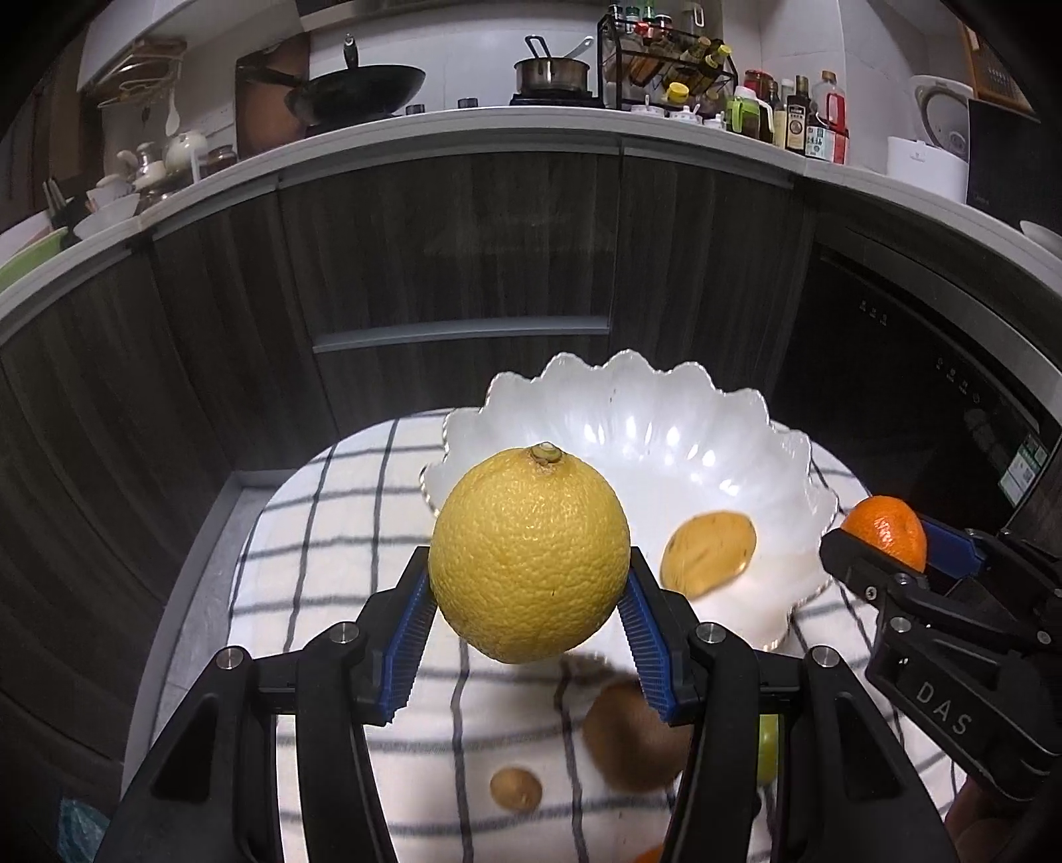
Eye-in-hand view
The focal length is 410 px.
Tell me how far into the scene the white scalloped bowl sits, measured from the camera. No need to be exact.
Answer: 348 mm
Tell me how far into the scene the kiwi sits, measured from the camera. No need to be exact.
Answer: 151 mm
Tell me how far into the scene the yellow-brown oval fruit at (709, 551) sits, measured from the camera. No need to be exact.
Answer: 237 mm
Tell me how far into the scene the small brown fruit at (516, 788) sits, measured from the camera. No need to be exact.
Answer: 149 mm
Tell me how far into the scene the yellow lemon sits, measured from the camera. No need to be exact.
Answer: 79 mm
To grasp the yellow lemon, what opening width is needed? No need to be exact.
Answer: 47 mm
